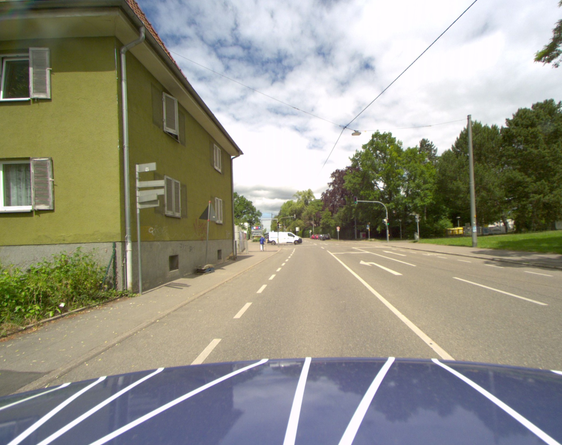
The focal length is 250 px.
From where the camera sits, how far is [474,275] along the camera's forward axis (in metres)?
8.11

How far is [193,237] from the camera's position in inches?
410

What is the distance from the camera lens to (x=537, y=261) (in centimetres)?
1002

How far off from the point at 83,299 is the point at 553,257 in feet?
60.9

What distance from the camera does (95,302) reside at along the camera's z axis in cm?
592

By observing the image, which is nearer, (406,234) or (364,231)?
(406,234)

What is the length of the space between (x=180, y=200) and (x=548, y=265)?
1504cm

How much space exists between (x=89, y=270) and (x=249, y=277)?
519 centimetres

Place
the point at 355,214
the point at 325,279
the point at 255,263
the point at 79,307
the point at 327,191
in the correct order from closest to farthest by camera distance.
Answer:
the point at 79,307 < the point at 325,279 < the point at 255,263 < the point at 355,214 < the point at 327,191

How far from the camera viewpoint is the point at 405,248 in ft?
72.0

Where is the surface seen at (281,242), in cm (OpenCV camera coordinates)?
(33, 306, 3772)

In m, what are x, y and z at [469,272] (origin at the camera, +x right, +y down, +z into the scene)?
(7.39, 1.93, 8.74)

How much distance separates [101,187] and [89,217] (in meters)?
0.79

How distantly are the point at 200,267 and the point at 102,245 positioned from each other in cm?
465

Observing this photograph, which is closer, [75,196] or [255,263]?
[75,196]

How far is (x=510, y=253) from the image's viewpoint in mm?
13079

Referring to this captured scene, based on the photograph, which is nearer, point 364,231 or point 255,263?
point 255,263

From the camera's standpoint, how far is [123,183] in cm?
674

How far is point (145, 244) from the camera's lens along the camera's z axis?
24.8 feet

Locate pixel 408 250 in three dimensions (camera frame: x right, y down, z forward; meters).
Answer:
(11.08, 2.43, 19.89)

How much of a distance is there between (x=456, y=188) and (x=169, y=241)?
3498 cm

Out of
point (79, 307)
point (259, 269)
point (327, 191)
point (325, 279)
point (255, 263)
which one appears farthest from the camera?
point (327, 191)

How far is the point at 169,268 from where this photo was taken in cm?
864
